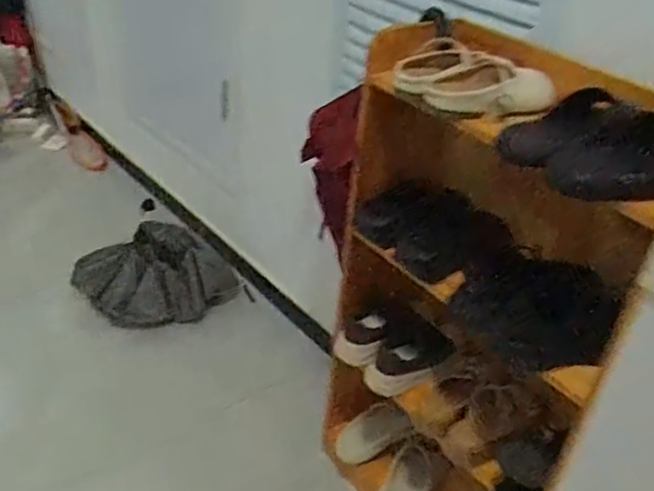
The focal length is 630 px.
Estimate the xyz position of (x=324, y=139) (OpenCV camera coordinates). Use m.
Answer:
(-0.005, -0.240, 1.423)

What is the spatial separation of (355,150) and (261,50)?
0.93 m

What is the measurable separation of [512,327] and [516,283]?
0.10 m

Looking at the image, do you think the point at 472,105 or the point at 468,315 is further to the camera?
the point at 468,315

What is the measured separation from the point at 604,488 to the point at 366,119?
2.522ft

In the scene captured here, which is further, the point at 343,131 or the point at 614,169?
the point at 343,131

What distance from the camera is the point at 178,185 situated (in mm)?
2751

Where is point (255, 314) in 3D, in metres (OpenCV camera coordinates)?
(-0.276, 0.266, 2.454)

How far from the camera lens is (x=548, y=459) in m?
1.11

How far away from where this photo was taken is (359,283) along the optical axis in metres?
1.41

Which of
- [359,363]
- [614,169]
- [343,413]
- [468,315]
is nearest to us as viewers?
[614,169]

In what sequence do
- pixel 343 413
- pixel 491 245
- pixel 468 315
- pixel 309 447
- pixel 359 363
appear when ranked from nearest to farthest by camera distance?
pixel 491 245 < pixel 468 315 < pixel 359 363 < pixel 343 413 < pixel 309 447

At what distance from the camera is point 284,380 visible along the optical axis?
8.058ft

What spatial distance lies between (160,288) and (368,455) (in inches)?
38.88

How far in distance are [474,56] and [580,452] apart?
69.3 centimetres

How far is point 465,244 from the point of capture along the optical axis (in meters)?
1.18

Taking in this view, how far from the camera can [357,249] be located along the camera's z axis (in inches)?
53.39

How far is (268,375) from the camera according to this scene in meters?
2.47

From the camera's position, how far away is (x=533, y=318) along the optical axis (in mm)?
1096

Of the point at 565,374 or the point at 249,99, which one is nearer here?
the point at 565,374

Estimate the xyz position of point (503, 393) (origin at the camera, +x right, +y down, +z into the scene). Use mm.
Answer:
(344, 288, 1215)

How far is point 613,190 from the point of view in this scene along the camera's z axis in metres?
1.00

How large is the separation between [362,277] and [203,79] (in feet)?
4.25
